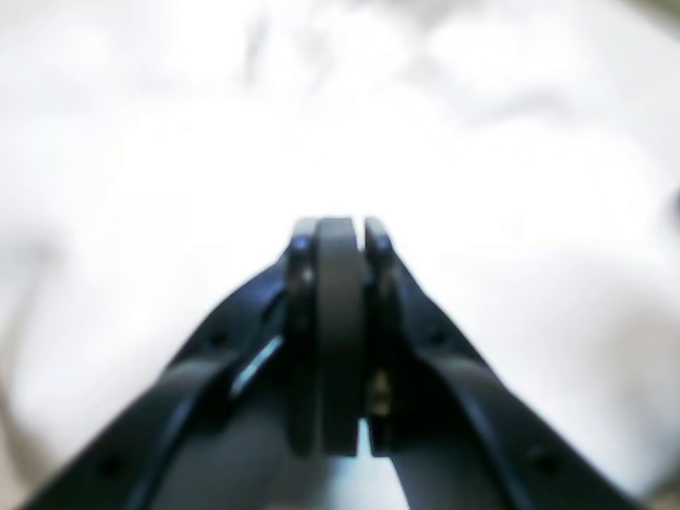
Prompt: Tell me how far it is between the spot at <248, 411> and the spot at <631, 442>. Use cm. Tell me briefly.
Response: 15 centimeters or so.

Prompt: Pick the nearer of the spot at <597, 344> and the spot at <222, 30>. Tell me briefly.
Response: The spot at <597, 344> is closest.

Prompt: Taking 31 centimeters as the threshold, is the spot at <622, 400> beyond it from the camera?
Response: No.

